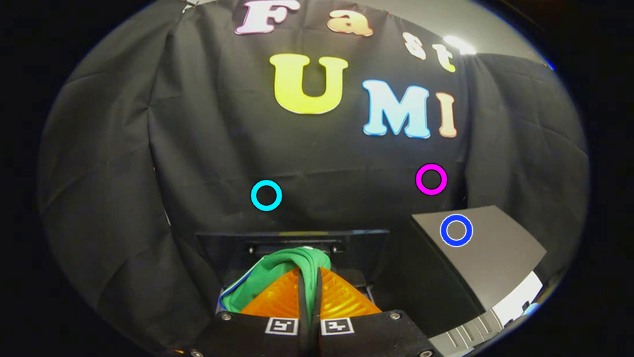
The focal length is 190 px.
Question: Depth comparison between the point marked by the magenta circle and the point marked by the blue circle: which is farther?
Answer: It's the point marked by the magenta circle.

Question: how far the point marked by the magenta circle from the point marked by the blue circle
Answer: Best guess: 699 millimetres.

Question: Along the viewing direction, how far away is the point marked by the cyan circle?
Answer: It's about 758 millimetres away.

